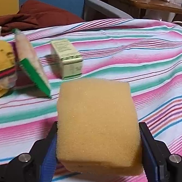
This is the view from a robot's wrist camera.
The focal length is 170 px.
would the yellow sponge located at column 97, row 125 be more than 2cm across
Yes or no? yes
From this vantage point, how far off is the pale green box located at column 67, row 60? 22.2cm or so.
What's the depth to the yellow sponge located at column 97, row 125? I'd say 10.6cm.
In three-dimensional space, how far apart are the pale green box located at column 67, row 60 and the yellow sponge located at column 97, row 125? Best guess: 13.5cm.
